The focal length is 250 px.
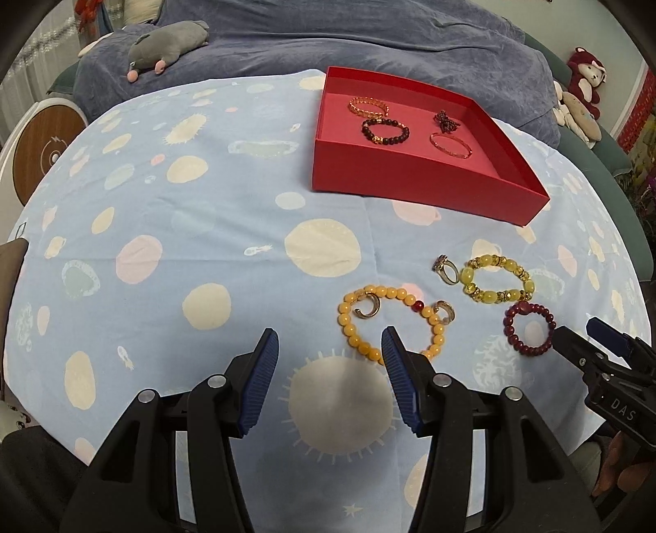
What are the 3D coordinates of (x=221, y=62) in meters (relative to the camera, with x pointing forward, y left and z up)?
(0.599, 0.371, 0.706)

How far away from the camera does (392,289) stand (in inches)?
6.40

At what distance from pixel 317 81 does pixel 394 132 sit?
7.41 inches

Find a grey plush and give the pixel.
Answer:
(168,41)

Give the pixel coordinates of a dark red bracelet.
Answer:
[529, 328]

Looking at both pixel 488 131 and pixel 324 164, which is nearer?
pixel 324 164

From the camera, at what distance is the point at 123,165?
21.5 cm

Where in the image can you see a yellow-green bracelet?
(497, 279)

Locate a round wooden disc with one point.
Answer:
[41,151]

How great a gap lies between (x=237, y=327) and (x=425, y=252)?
145 mm

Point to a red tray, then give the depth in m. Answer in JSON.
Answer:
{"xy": [414, 184], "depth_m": 0.191}

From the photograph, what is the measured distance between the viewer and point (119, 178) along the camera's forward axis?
204mm

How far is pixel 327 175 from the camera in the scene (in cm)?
18.9

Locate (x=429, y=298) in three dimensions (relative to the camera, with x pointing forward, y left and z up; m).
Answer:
(0.166, -0.071, -0.023)

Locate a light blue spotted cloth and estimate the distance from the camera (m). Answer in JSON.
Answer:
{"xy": [184, 245], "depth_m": 0.169}

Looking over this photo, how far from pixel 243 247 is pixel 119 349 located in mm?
121

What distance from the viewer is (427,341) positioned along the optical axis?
0.151m

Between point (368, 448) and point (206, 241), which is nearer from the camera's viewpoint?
point (368, 448)

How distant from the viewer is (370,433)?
4.71 inches

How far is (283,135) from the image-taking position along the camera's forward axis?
249 millimetres

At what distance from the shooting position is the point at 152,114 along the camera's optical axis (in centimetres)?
28.5

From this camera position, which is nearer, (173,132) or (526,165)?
(526,165)

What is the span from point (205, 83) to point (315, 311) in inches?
19.26
